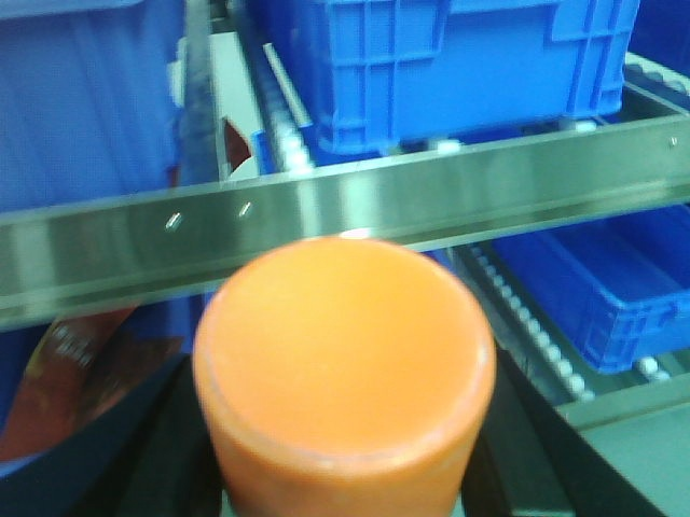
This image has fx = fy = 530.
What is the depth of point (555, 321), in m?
0.98
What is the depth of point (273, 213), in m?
0.44
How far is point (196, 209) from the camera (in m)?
0.41
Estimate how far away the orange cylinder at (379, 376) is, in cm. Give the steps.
True size ~ 4.5 cm
Opposite edges: (194, 376), (495, 376)
Apparent size = 495 - 194 = 301 px
Depth = focal length * true size / apparent size = 530 * 4.5 / 301 = 7.9 cm
